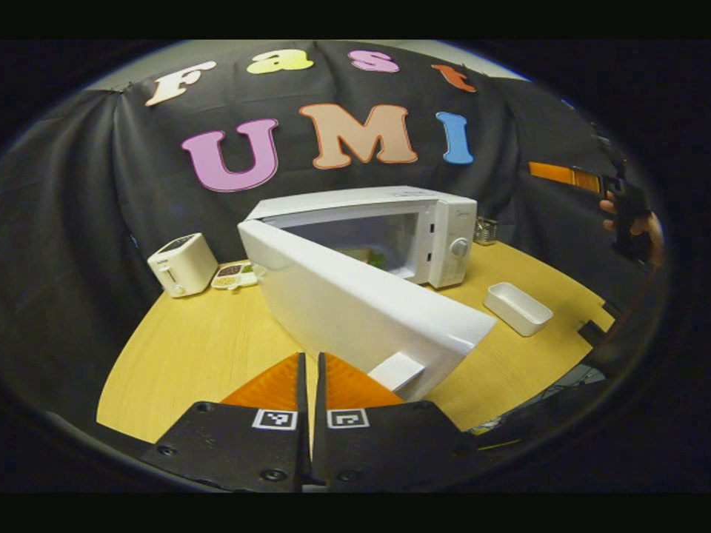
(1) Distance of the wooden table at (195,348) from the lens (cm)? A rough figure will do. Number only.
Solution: 34
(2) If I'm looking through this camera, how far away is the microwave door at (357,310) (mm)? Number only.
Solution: 158
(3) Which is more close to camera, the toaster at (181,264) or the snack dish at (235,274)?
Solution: toaster
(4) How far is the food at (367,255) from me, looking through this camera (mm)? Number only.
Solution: 503
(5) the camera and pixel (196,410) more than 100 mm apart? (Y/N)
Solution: N
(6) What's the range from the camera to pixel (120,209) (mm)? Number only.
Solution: 468
